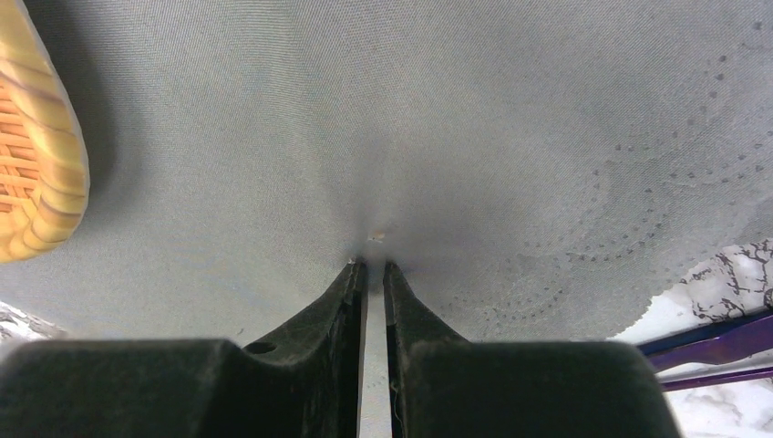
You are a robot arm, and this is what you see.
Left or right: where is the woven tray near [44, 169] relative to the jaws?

Left

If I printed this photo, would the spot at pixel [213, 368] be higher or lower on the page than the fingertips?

Lower

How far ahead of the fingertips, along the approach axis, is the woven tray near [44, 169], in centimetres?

0.6 cm

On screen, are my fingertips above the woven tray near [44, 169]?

No

